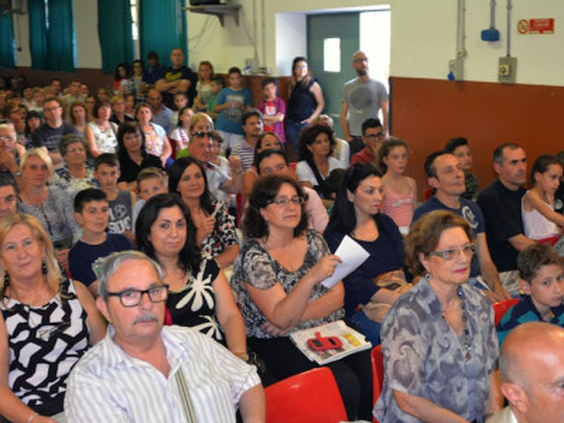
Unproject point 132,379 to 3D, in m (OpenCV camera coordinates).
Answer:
(-0.46, 0.52, 2.18)

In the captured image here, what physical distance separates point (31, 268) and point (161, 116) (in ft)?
21.5

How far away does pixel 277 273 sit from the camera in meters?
3.31

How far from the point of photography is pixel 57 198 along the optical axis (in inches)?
192

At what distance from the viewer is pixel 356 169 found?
3838 millimetres

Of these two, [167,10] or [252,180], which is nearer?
[252,180]

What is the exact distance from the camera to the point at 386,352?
2.49 metres

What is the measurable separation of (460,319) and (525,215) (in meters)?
2.27

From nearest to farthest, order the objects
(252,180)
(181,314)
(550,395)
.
(550,395) → (181,314) → (252,180)

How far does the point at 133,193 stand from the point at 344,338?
2.53 metres

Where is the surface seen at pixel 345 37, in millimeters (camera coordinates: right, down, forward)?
(806, -2202, 8882)

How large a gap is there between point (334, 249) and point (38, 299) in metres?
1.51

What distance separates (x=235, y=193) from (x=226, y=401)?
3662 millimetres

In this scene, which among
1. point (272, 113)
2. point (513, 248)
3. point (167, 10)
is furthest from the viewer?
point (167, 10)

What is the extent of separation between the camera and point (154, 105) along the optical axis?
914 centimetres

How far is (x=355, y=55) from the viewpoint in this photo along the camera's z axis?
315 inches

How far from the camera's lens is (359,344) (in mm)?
3155

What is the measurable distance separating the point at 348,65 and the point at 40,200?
5168mm

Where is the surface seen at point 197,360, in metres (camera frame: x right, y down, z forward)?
(-0.28, 0.50, 2.36)

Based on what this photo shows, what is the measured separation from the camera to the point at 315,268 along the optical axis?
3008 millimetres

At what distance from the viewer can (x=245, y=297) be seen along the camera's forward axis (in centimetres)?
336

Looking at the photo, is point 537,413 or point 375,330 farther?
point 375,330
